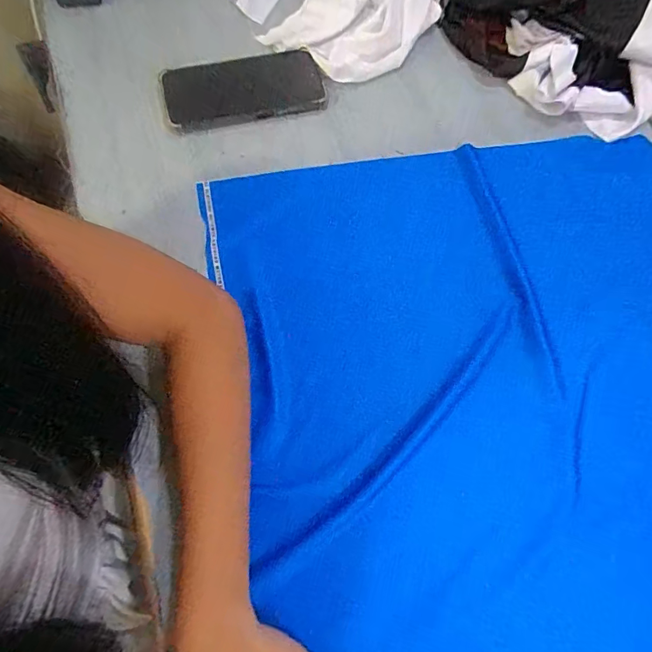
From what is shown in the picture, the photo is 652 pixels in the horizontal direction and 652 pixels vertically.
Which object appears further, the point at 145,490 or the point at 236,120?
the point at 236,120

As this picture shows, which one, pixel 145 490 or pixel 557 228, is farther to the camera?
pixel 557 228

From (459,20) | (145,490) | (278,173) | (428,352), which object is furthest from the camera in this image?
(459,20)

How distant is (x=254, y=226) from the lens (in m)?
0.43

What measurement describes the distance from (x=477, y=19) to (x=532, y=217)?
27.8 cm

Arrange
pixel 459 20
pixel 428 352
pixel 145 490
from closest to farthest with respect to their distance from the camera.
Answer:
pixel 145 490
pixel 428 352
pixel 459 20

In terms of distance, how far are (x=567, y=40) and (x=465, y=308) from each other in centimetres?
34.9

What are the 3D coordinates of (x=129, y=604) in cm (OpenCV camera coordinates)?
(-17.9, 25.3, 38.9)

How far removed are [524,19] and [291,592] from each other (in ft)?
2.11

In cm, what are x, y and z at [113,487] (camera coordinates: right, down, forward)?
(-21.4, 16.2, 43.0)

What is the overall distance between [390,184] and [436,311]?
141 millimetres

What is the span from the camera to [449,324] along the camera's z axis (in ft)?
1.33

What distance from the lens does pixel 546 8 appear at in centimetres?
48.5

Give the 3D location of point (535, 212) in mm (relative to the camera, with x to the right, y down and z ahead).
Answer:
(210, -113, 428)

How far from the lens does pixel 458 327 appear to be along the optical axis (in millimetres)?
406

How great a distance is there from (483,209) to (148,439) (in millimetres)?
372

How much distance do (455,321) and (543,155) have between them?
0.21 meters

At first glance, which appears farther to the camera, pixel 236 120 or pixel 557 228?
pixel 236 120

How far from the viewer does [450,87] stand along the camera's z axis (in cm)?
49.0

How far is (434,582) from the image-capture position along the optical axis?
1.130ft

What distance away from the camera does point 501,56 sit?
1.680 feet

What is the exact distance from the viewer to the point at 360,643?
0.31m

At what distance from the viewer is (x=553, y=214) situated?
1.403 feet
